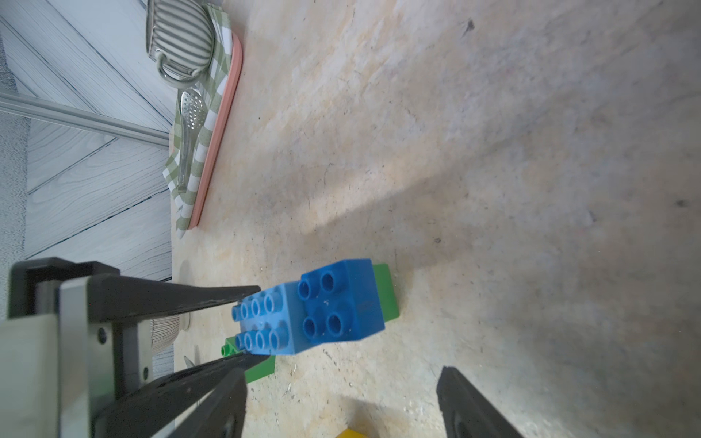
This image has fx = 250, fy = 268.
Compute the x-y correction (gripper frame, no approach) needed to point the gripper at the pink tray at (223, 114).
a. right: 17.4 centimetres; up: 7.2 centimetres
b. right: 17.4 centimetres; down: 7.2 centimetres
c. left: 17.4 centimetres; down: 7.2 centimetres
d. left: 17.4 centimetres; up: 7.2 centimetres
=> d
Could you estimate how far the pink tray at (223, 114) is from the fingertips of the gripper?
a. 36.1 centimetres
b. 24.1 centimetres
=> a
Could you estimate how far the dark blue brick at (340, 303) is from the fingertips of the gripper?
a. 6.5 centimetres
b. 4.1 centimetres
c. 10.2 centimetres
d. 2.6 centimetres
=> d
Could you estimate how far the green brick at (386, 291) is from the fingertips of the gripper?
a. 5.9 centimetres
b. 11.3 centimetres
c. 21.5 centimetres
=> a
